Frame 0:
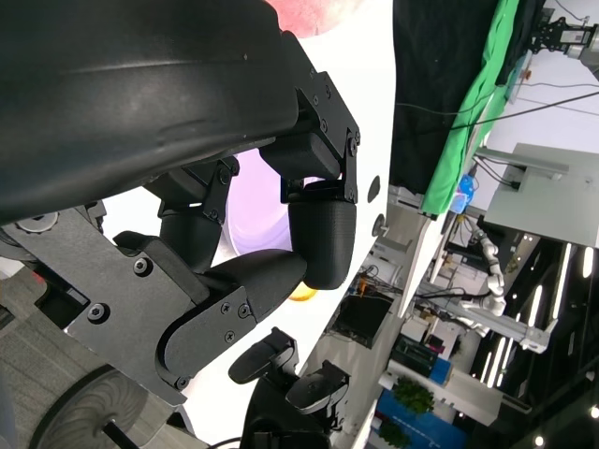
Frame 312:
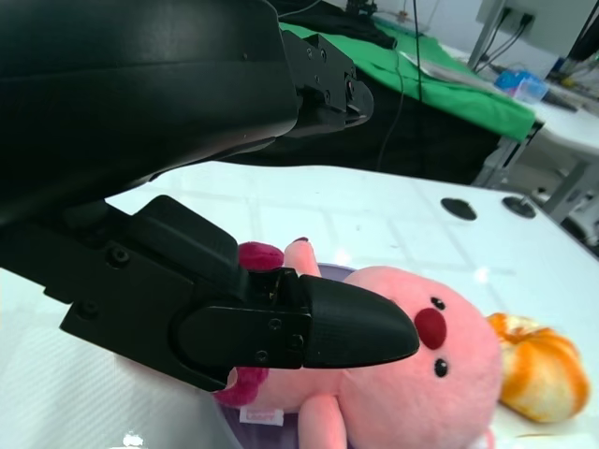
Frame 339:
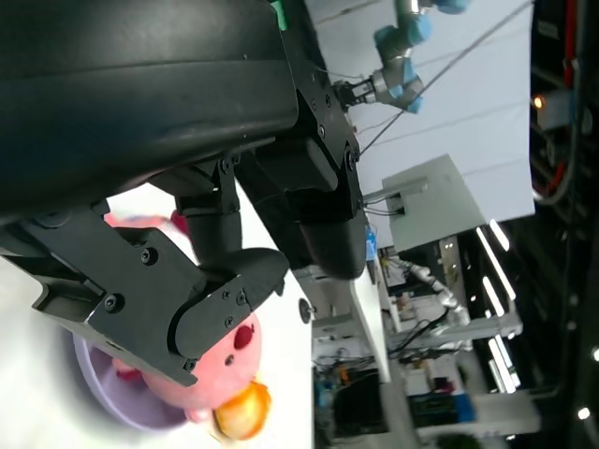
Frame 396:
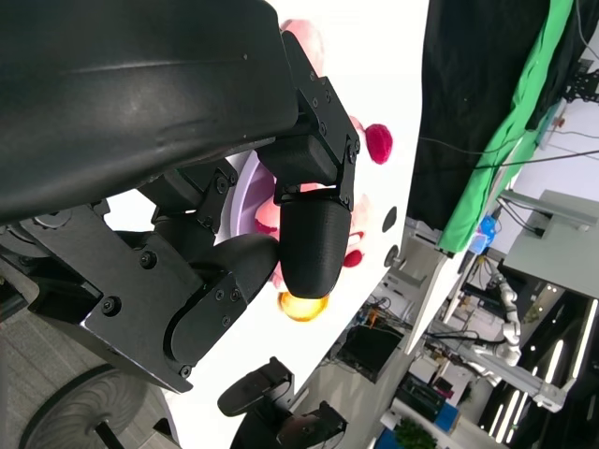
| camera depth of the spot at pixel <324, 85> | 0.4 ft |
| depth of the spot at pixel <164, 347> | 0.3 ft |
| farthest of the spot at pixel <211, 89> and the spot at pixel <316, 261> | The spot at pixel <316, 261> |
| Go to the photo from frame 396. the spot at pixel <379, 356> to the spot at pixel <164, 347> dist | 9.5 ft |
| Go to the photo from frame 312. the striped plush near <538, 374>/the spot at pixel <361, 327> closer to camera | The spot at pixel <361, 327> |
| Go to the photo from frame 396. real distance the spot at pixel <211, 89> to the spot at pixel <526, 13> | 2.9 ft |
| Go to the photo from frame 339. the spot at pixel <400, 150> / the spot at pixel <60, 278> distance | 7.5 ft |
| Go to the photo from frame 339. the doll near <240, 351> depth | 1.1 ft |
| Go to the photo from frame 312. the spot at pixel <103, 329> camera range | 0.3 ft |
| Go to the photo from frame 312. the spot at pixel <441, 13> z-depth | 5.8 ft |
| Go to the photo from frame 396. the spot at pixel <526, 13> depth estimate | 2.3 ft |
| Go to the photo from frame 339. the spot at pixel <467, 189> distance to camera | 4.8 ft |
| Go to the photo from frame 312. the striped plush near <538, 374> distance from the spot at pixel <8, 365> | 1.3 ft |
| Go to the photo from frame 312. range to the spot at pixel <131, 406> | 0.8 ft |
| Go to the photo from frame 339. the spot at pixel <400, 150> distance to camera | 7.3 ft |
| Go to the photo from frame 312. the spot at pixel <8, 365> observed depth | 0.8 ft |
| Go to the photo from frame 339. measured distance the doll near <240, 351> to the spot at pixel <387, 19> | 6.4 ft |
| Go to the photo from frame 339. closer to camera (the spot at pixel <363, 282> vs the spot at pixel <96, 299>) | The spot at pixel <96, 299> |
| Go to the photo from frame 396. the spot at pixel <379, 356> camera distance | 9.0 ft |
